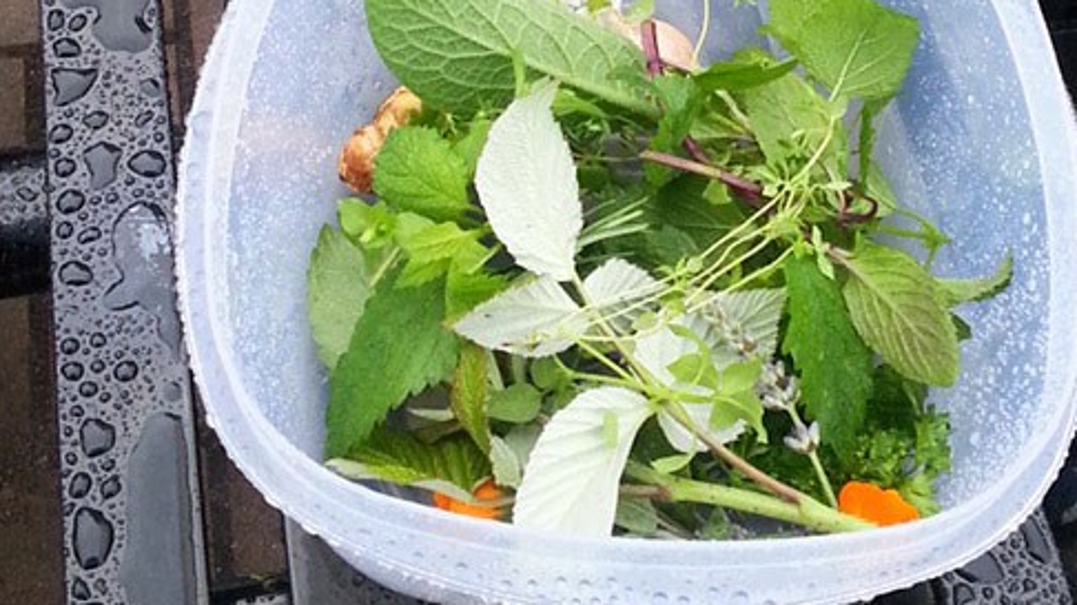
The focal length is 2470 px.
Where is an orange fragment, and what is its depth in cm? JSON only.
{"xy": [876, 504], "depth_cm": 48.2}
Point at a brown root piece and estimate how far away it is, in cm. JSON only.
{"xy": [375, 138], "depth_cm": 51.7}
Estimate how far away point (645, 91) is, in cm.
50.6
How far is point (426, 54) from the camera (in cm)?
50.0
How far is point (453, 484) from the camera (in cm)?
48.5
